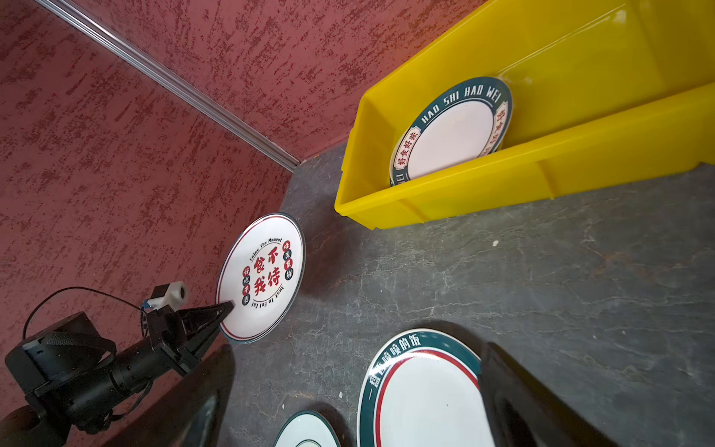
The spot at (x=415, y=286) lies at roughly 13.6 inches from the camera.
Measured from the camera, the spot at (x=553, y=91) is 12.2 inches away.
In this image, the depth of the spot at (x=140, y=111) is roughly 25.3 inches.
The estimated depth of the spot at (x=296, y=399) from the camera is 16.4 inches.
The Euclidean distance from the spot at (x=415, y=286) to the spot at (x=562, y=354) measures 6.4 inches.
